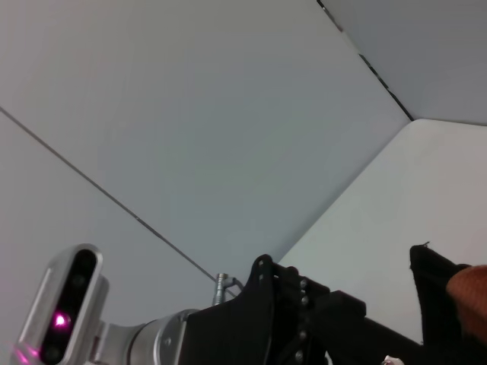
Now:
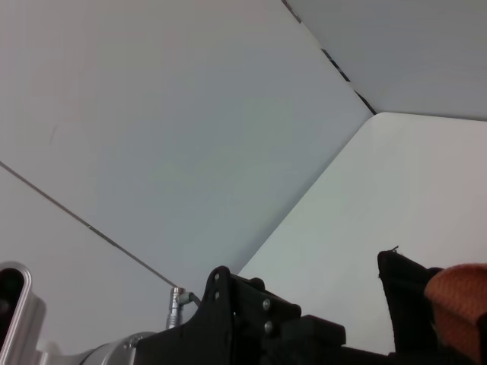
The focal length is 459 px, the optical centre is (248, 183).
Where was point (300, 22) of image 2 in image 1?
[341, 31]
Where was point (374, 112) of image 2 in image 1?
[411, 119]
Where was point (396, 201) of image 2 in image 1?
[429, 205]
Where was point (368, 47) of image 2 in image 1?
[407, 56]
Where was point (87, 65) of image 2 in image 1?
[141, 70]
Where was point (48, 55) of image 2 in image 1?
[107, 61]
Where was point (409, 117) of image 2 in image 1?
[446, 124]
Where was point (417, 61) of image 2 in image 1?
[454, 71]
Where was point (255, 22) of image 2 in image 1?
[297, 30]
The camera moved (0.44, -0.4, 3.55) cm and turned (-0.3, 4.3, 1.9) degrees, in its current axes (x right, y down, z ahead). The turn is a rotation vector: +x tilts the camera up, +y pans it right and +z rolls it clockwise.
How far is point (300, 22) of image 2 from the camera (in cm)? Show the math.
Match in image 1: (341, 31)
Lens distortion: small
With the camera's turn undone = (341, 31) rotated by (0.3, -4.3, -1.9) degrees = (301, 28)
Disparity in y = 28 - 22 = 6 px, too small to triangulate
Depth by eye ≈ 70.2 cm
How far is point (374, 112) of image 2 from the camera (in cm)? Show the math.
Match in image 1: (411, 119)
Lens distortion: small
With the camera's turn undone = (411, 119) rotated by (0.3, -4.3, -1.9) degrees = (371, 113)
Disparity in x = 371 - 374 = -3 px, too small to triangulate
Depth by eye ≈ 77.5 cm
